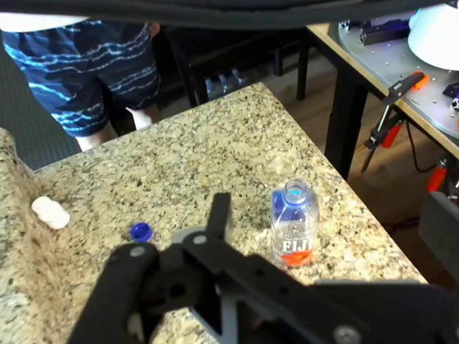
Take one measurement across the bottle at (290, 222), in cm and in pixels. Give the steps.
True size ≈ 6.1 cm
Edge pixels: (271, 222), (318, 222)
Size in the image = 318 - 271 = 47 px
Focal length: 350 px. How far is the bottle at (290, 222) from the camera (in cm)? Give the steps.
Depth = focal length · true size / size in the image = 350 · 6.1 / 47 = 45.4 cm
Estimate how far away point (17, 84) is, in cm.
209.2
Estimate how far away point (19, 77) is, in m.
2.132
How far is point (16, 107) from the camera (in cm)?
197.5
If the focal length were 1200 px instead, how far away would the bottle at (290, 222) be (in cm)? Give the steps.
Depth = focal length · true size / size in the image = 1200 · 6.1 / 47 = 155.7 cm
